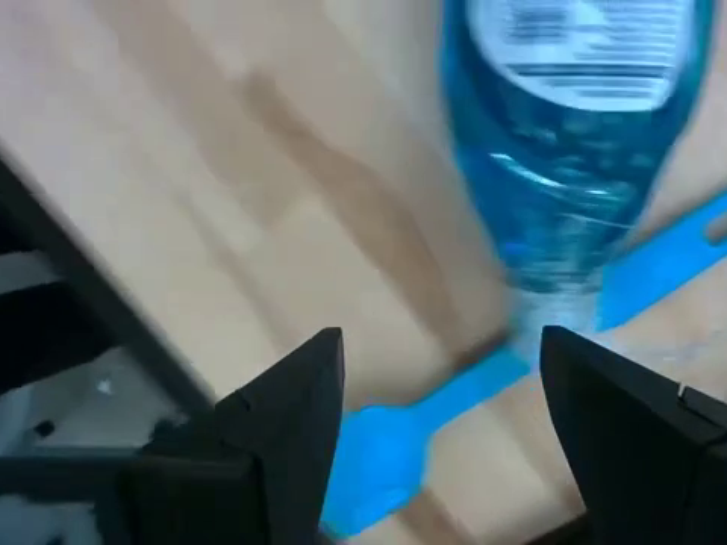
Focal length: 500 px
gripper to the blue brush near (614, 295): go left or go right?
Right
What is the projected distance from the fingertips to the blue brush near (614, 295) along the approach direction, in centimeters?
About 6.5 centimeters
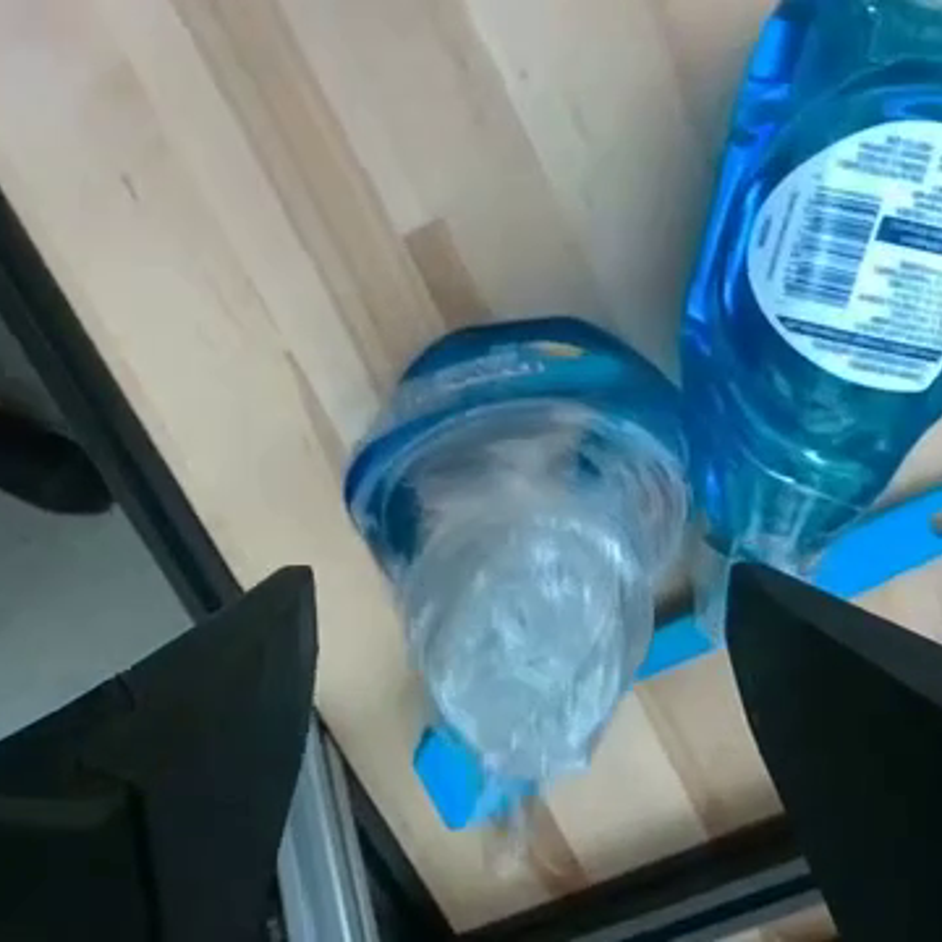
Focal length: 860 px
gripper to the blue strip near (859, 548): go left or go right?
Right
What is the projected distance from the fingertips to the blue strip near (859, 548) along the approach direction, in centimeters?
About 13.0 centimeters
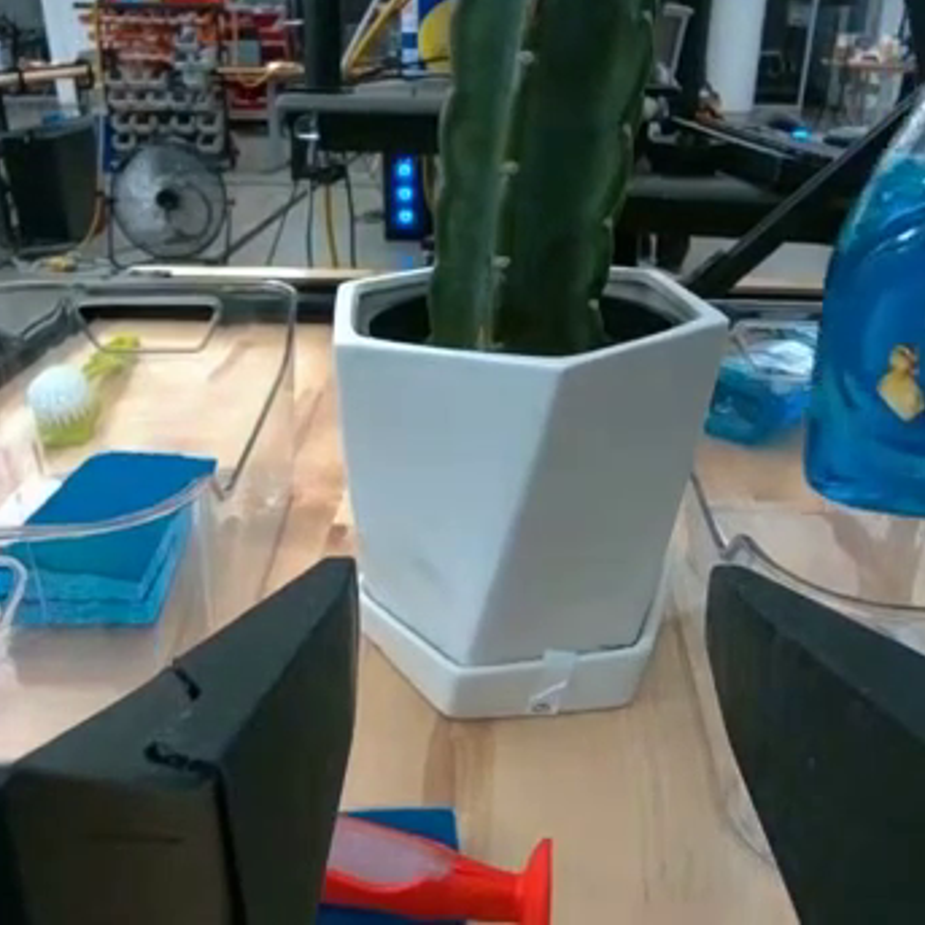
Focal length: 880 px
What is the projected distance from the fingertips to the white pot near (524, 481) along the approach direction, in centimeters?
About 16.0 centimeters
